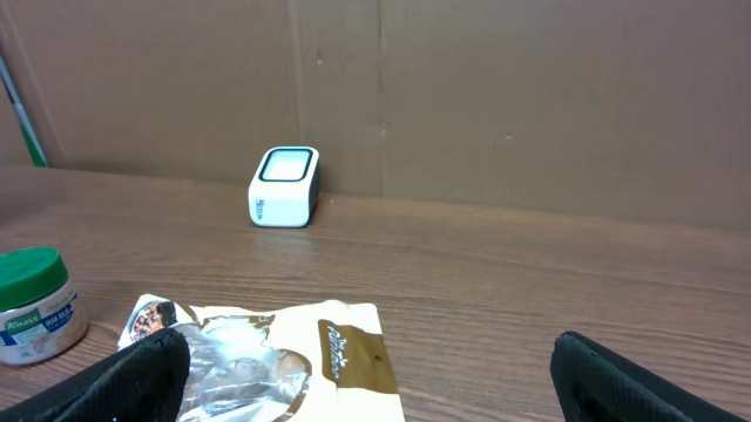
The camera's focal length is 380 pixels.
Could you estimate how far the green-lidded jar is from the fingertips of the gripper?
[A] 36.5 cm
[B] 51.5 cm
A
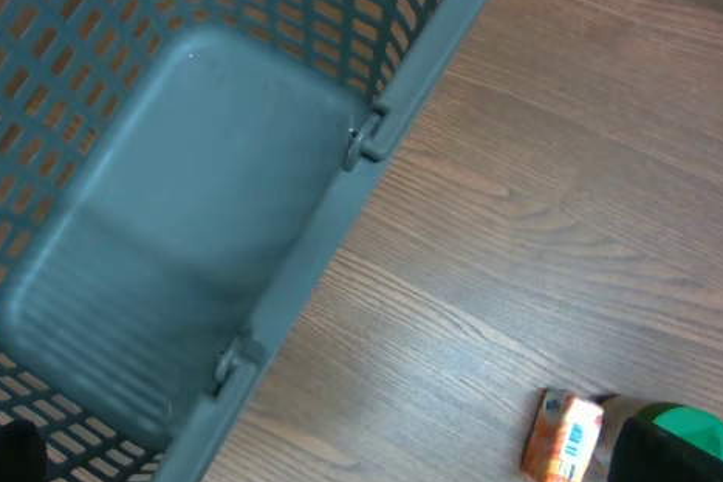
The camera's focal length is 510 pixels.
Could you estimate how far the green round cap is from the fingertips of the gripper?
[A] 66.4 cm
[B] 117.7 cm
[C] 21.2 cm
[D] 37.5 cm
D
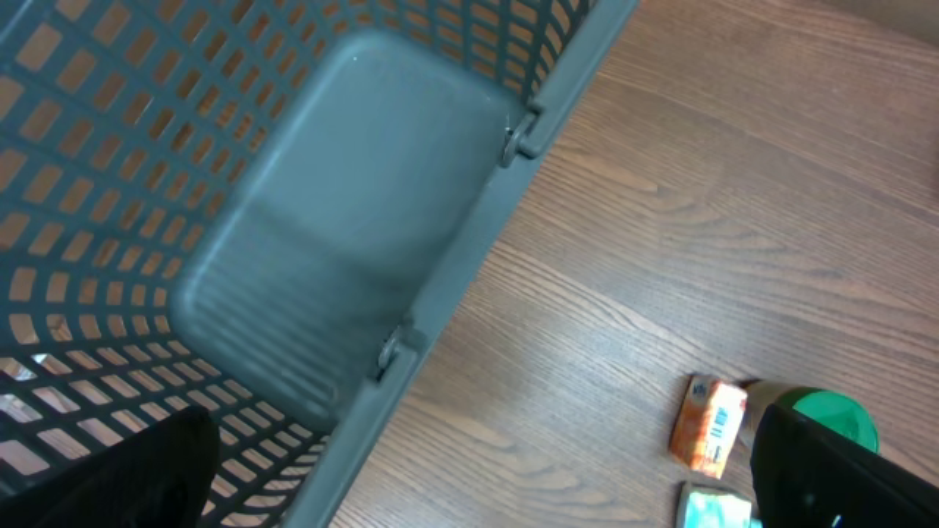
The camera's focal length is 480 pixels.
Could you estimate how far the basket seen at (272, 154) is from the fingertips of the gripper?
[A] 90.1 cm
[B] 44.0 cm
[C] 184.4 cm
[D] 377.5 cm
B
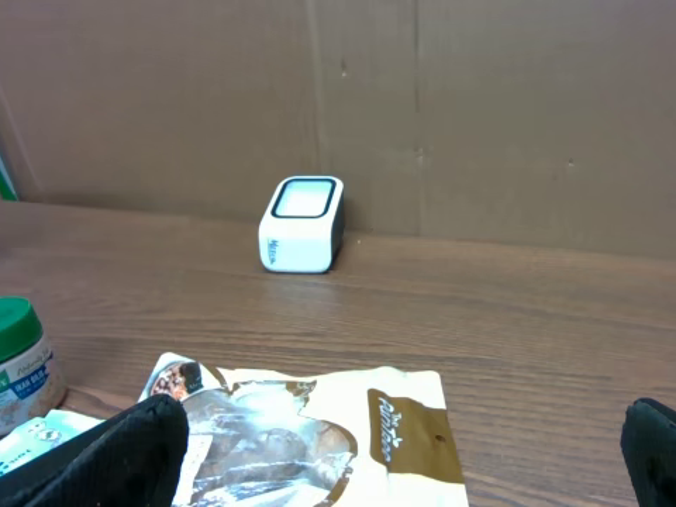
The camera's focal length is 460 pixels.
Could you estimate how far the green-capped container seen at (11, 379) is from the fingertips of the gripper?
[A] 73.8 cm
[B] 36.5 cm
B
